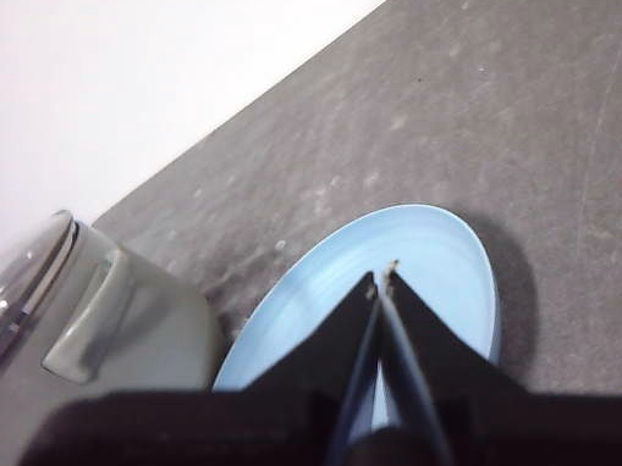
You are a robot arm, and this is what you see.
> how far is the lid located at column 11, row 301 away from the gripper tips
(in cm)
24.6 centimeters
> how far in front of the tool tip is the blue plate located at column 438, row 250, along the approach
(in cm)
16.6 centimeters
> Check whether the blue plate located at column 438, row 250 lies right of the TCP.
yes
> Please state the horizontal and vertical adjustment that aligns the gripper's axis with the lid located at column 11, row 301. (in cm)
19.0 centimeters to the left / 9.0 centimeters down
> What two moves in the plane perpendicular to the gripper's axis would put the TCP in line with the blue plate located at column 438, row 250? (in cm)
3.3 centimeters to the right / 8.2 centimeters down
